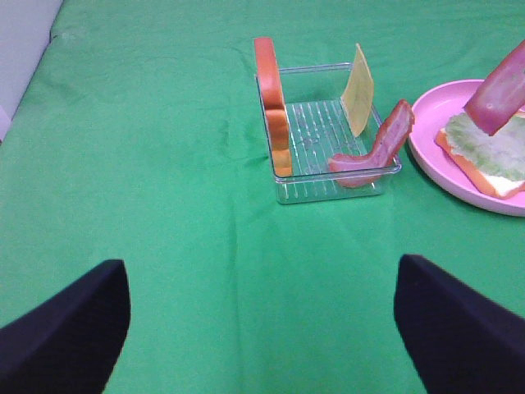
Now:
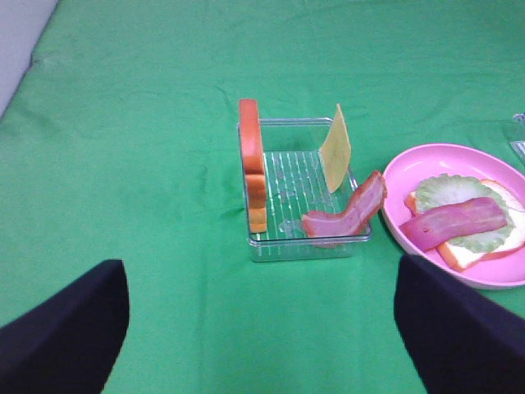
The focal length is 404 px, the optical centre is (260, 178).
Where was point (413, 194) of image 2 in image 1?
[443, 129]
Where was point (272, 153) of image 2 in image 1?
[293, 105]
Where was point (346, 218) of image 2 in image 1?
[373, 157]
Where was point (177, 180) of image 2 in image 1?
[199, 134]
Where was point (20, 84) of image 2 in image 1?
[41, 58]
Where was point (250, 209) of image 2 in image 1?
[273, 151]
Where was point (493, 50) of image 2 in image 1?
out of view
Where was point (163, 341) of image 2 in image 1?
[196, 281]
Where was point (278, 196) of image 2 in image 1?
[301, 143]
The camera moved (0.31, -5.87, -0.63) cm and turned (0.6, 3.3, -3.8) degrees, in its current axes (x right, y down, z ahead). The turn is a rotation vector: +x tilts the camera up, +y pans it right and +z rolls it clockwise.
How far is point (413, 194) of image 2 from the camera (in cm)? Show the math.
Same point in image 1: (443, 129)
Lens distortion: small
Without the rotation = (443, 129) rotated by (-0.6, -3.3, 3.8) degrees = (418, 146)
Shift in y = 146 - 194 = -48 px
Pixels from centre = 146 - 178 = -32 px
Depth = (focal length * move down - pixels from centre * move ahead) / shift = (404 * (-5.87) - (-32) * (-0.63)) / (-48) = (-2371.48 - 20.16) / (-48) = -2391.64 / (-48) = 49.8 cm
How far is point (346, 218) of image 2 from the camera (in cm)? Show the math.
Same point in image 1: (373, 157)
Lens distortion: small
Without the rotation = (373, 157) rotated by (-0.6, -3.3, 3.8) degrees = (349, 168)
Shift in y = 168 - 218 = -50 px
Pixels from centre = 168 - 178 = -10 px
Depth = (focal length * move down - pixels from centre * move ahead) / shift = (404 * (-5.87) - (-10) * (-0.63)) / (-50) = (-2371.48 - 6.3) / (-50) = -2377.78 / (-50) = 47.6 cm
